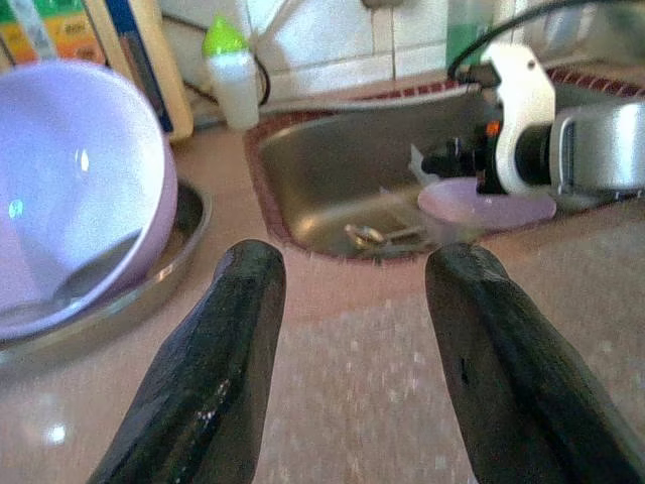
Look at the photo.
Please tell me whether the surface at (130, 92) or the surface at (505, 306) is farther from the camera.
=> the surface at (130, 92)
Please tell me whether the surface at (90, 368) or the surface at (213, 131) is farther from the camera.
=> the surface at (213, 131)
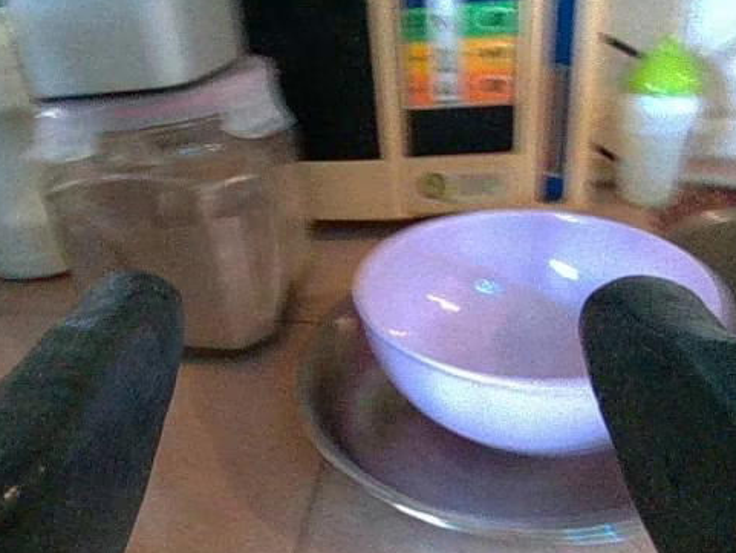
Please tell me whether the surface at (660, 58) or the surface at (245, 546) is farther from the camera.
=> the surface at (660, 58)
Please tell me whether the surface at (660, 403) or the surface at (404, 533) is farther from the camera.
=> the surface at (404, 533)
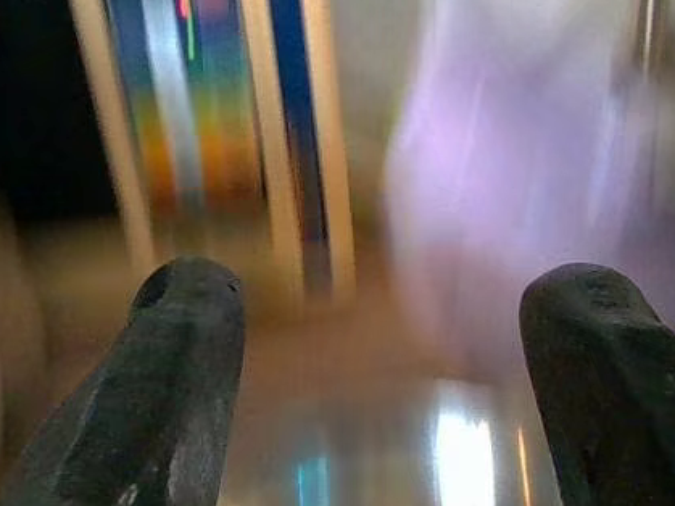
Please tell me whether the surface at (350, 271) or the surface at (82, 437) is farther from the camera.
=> the surface at (350, 271)
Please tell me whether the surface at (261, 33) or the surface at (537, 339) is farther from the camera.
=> the surface at (261, 33)
